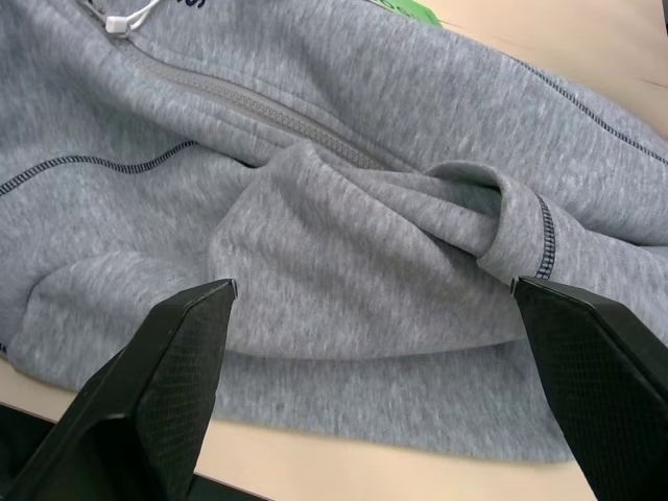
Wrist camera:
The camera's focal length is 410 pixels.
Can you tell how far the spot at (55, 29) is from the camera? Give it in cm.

About 18.8 centimetres

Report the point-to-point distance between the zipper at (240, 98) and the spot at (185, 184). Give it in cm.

About 4.9 centimetres

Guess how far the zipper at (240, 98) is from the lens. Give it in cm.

About 19.6 centimetres

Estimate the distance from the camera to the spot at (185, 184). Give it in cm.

About 20.0 centimetres

